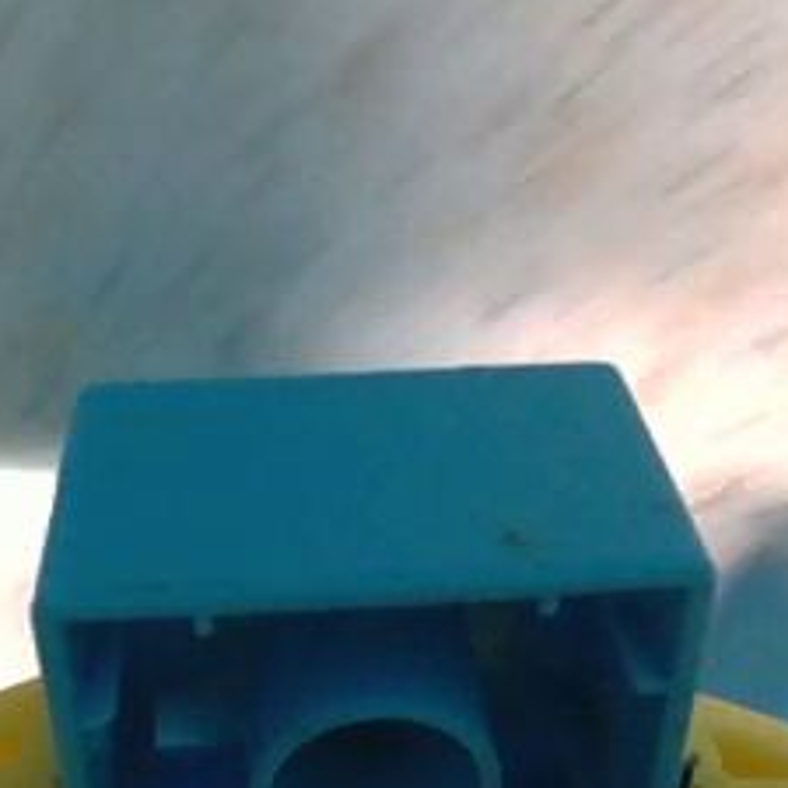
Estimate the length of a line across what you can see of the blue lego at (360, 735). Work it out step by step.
Real size ~ 3.0 cm
Edges: (57, 735), (684, 735)
Size in the image = 684 - 57 = 627 px
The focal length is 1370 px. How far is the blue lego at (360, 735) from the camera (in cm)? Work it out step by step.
Depth = focal length * real size / size in the image = 1370 * 3.0 / 627 = 6.6 cm
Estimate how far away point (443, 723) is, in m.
0.071
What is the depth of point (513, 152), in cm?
12.0
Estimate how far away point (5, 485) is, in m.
0.118
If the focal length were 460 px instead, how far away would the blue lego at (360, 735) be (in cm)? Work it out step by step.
Depth = focal length * real size / size in the image = 460 * 3.0 / 627 = 2.2 cm
